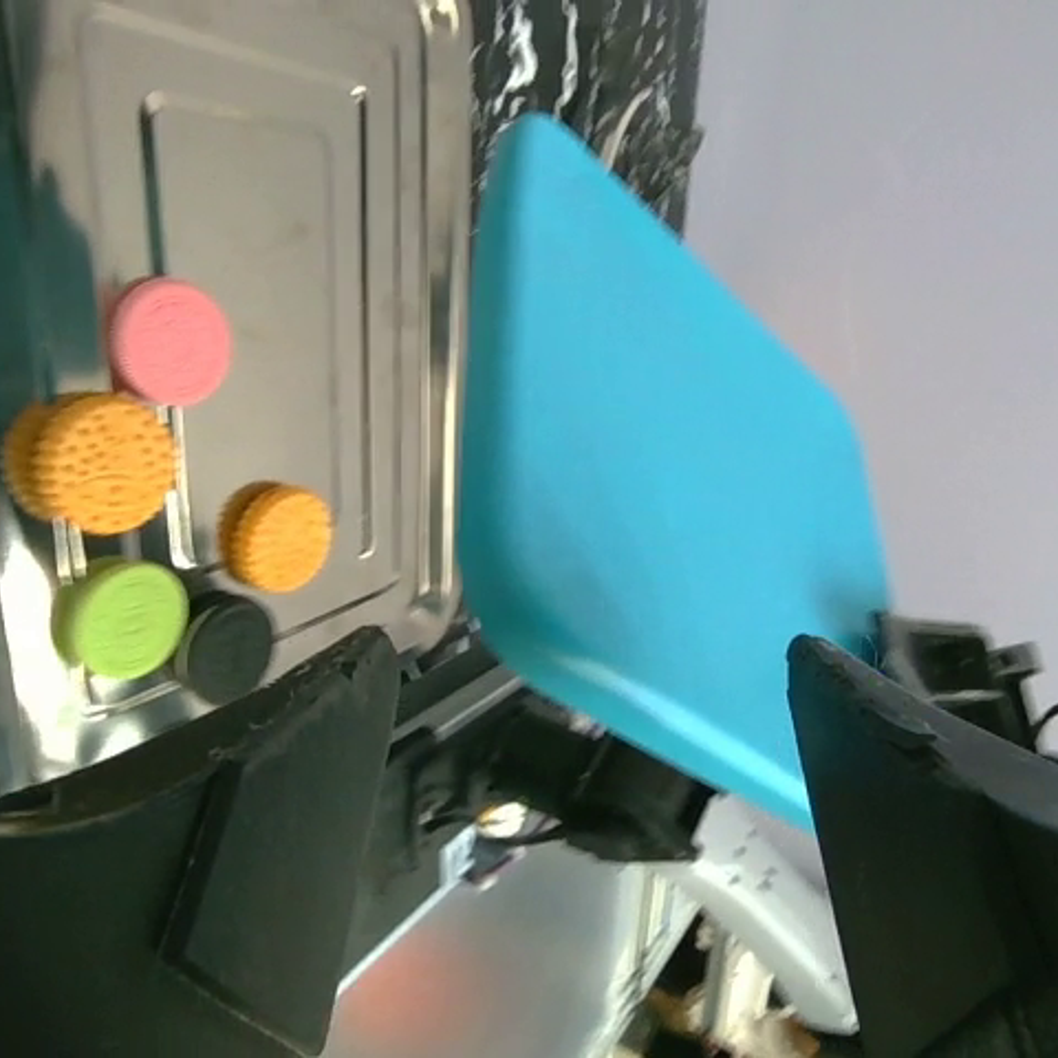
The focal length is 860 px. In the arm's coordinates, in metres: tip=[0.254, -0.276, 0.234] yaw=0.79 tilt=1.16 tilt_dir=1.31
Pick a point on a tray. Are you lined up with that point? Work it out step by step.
Tray: pixel (258, 153)
Spot straight below the gripper: (596, 648)
Offset right in the image: about 0.147 m (measured in the arm's xy plane; from this camera angle, the point appears left of the landing spot)
Offset up in the image: about 0.083 m
Image right, in the arm's axes = (cos(yaw), sin(yaw)) = (cos(0.79), sin(0.79)) = (0.704, 0.710)
Image up, in the arm's axes = (-sin(yaw), cos(yaw)) = (-0.710, 0.704)
Move = offset right * image right + offset up * image up = 0.147 * (0.704, 0.710) + 0.083 * (-0.710, 0.704) = (0.045, 0.163) m
New position = tip + move = (0.254, -0.276) + (0.045, 0.163) = (0.299, -0.113) m
Distance to move = sqrt(0.045^2 + 0.163^2) = 0.169 m
Lined up (within 0.02 m)? 0.169 >= 0.02, so no
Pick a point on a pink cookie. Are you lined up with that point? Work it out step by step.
Pink cookie: pixel (170, 336)
Spot straight below the gripper: (596, 648)
Offset right in the image: about 0.091 m (measured in the arm's xy plane; from this camera angle, the point appears left of the landing spot)
Offset up in the image: about 0.022 m
Image right, in the arm's axes = (cos(yaw), sin(yaw)) = (cos(0.79), sin(0.79)) = (0.704, 0.710)
Image up, in the arm's axes = (-sin(yaw), cos(yaw)) = (-0.710, 0.704)
Move = offset right * image right + offset up * image up = 0.091 * (0.704, 0.710) + 0.022 * (-0.710, 0.704) = (0.048, 0.080) m
New position = tip + move = (0.254, -0.276) + (0.048, 0.080) = (0.302, -0.196) m
Distance to move = sqrt(0.048^2 + 0.080^2) = 0.093 m
Lined up (within 0.02 m)? 0.093 >= 0.02, so no
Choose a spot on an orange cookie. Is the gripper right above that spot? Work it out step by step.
Orange cookie: pixel (278, 541)
Spot straight below the gripper: (596, 648)
Offset right in the image: about 0.123 m (measured in the arm's xy plane; from this camera angle, the point appears left of the landing spot)
Offset up in the image: about -0.068 m (measured in the arm's xy plane; from this camera angle, the point appears above the landing spot)
Image right, in the arm's axes = (cos(yaw), sin(yaw)) = (cos(0.79), sin(0.79)) = (0.704, 0.710)
Image up, in the arm's axes = (-sin(yaw), cos(yaw)) = (-0.710, 0.704)
Move = offset right * image right + offset up * image up = 0.123 * (0.704, 0.710) + (-0.068) * (-0.710, 0.704) = (0.135, 0.039) m
New position = tip + move = (0.254, -0.276) + (0.135, 0.039) = (0.389, -0.237) m
Distance to move = sqrt(0.135^2 + 0.039^2) = 0.141 m
Lined up (within 0.02 m)? 0.141 >= 0.02, so no
